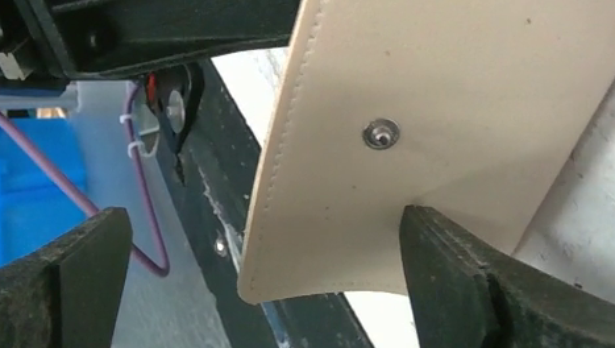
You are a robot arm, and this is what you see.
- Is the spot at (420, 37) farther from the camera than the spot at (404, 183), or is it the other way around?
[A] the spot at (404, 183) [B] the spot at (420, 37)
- A
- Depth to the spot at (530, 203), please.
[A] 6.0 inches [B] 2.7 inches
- A
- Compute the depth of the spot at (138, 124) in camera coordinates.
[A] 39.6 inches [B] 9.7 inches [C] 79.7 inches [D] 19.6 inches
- D
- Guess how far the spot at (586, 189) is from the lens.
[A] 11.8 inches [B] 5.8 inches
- B
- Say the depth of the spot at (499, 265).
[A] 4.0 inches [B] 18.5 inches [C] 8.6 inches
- A
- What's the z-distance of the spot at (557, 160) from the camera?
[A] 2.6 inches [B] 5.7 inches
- B
